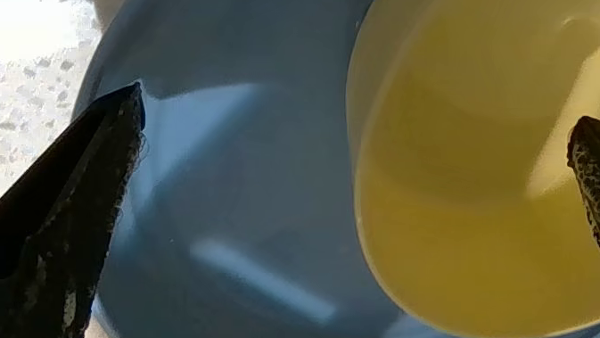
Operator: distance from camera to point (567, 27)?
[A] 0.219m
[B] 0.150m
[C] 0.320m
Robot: [B] 0.150m
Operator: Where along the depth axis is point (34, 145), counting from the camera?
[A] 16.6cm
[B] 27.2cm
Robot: [A] 16.6cm
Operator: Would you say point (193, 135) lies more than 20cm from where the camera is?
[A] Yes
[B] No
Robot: [B] No
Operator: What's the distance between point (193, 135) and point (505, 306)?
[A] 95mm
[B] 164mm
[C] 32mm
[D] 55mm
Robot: [A] 95mm
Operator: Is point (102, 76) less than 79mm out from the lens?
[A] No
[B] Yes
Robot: [A] No
